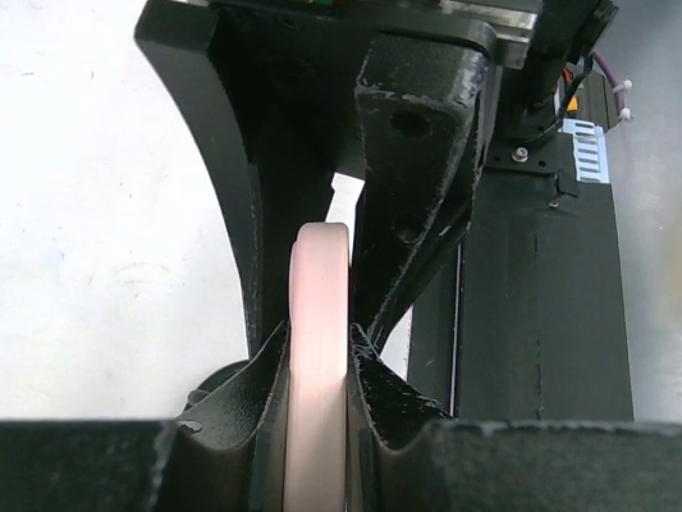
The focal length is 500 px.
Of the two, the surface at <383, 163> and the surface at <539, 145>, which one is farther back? the surface at <539, 145>
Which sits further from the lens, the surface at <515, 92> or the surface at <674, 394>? the surface at <515, 92>
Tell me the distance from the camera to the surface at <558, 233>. ~43.5 cm
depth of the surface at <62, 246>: ~42.2 cm
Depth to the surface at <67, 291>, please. ~40.4 cm
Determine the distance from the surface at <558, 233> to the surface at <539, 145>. ~9.1 cm
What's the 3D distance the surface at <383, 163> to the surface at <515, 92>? ~40.6 cm
